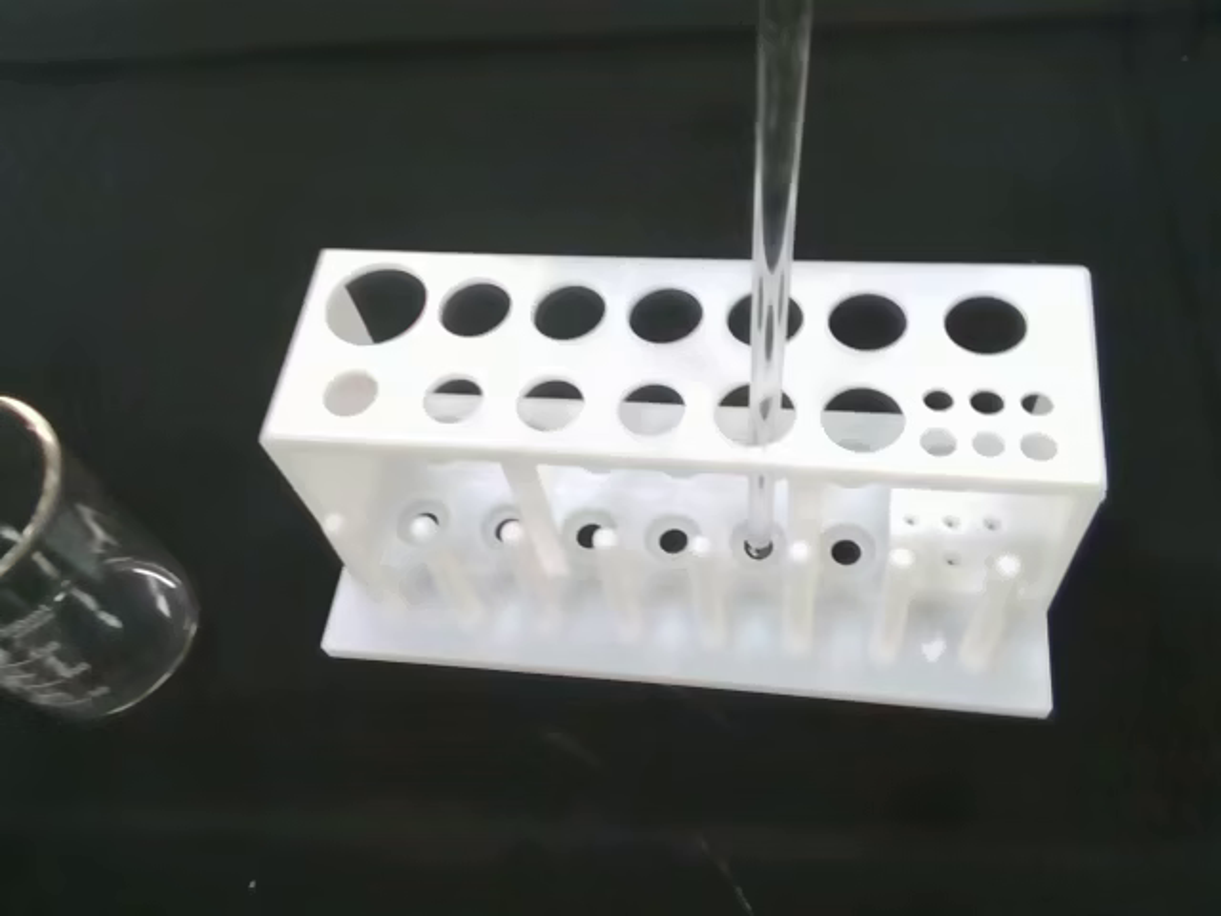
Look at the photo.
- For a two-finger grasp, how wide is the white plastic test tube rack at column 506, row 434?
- roughly 13 cm
